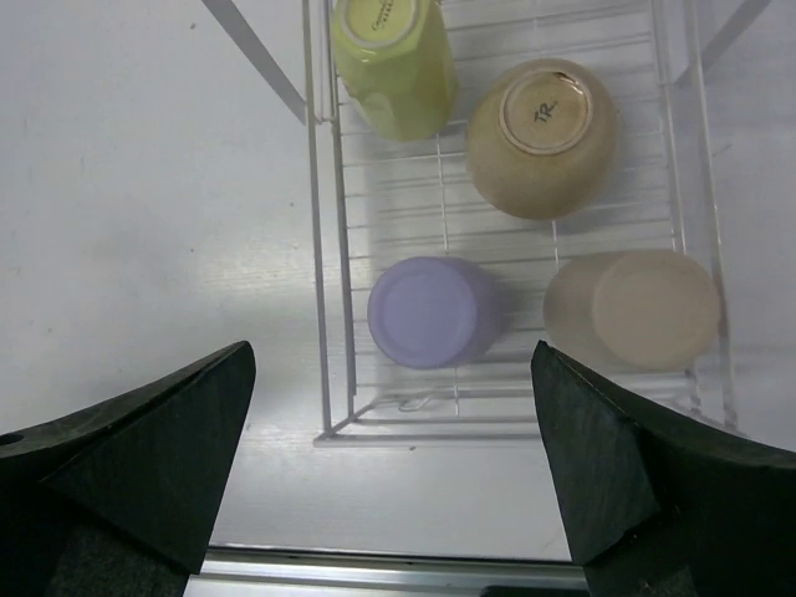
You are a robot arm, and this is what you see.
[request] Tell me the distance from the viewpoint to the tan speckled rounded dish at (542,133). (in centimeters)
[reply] 31.8
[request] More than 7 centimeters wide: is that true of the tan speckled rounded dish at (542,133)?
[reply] yes
